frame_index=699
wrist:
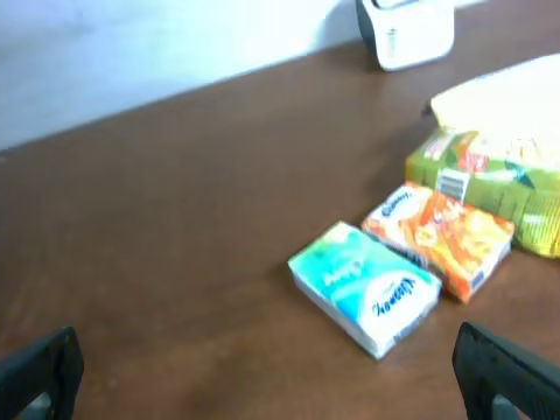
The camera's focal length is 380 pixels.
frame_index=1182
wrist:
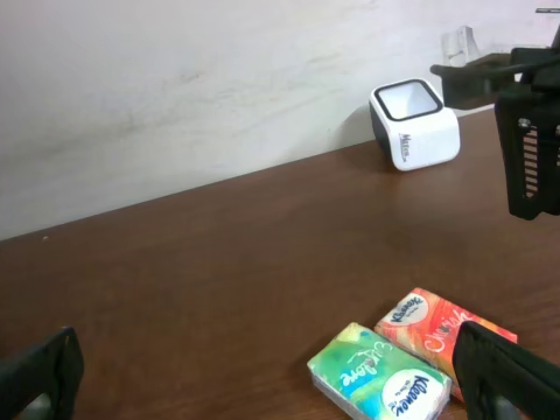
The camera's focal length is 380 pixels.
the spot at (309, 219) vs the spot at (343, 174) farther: the spot at (343, 174)
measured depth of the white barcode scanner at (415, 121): 494 mm
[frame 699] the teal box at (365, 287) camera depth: 215 mm
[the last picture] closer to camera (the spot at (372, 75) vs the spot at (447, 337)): the spot at (447, 337)
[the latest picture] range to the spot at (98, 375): 332 mm
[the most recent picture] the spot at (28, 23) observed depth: 510 mm
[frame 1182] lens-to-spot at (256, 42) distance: 550 mm
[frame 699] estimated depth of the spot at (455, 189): 253 mm
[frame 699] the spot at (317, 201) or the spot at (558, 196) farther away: the spot at (317, 201)
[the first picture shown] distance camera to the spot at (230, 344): 242 mm
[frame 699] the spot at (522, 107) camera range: 274 mm
